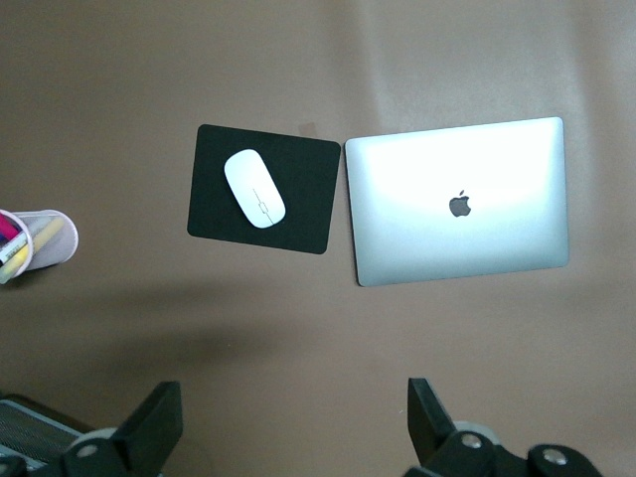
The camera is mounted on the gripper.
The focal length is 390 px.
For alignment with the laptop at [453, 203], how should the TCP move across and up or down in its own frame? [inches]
7.7 in right / 3.3 in up
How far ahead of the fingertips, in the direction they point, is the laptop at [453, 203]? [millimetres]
about 388 mm
